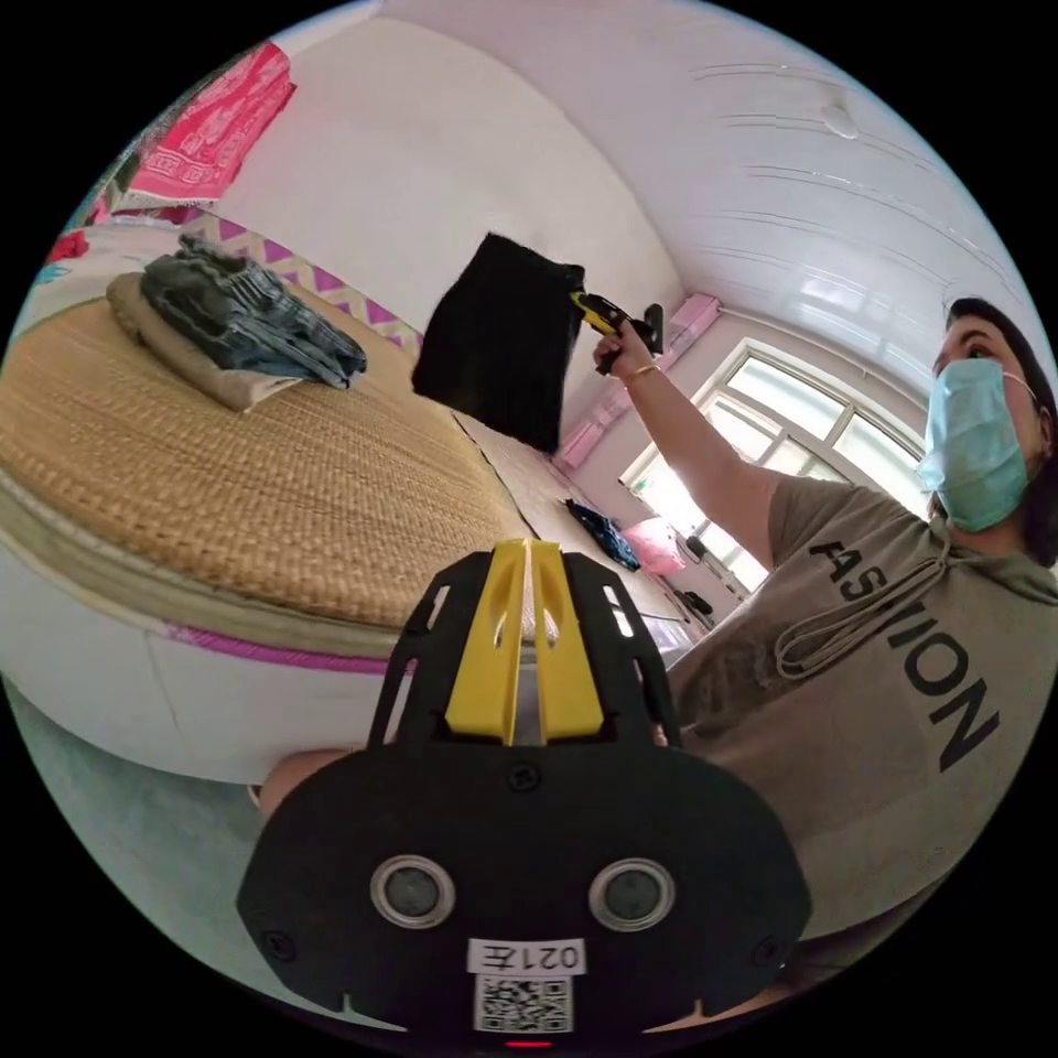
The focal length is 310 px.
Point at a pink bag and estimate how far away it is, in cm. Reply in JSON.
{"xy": [656, 546], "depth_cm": 161.6}
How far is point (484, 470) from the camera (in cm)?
78.9
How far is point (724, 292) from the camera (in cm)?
195.2
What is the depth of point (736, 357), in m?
2.139
